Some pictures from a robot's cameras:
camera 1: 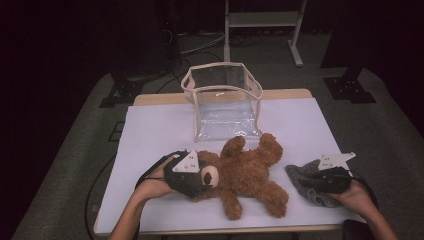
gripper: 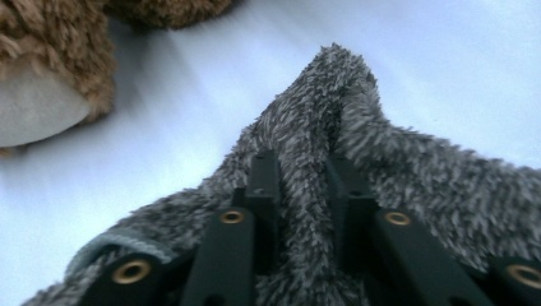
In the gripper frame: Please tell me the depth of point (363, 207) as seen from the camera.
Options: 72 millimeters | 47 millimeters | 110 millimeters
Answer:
72 millimeters
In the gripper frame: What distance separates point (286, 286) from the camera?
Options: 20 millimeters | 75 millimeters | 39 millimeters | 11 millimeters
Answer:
75 millimeters
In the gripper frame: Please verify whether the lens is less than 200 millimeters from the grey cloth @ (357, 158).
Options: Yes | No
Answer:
Yes
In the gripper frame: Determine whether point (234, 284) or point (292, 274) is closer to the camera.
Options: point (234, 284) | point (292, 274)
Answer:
point (234, 284)
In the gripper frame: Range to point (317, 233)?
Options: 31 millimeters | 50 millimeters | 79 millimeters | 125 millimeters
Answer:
79 millimeters
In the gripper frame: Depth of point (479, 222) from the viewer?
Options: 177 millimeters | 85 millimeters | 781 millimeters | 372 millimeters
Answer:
85 millimeters
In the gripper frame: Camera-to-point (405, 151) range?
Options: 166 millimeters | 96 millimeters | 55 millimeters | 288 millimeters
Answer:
96 millimeters
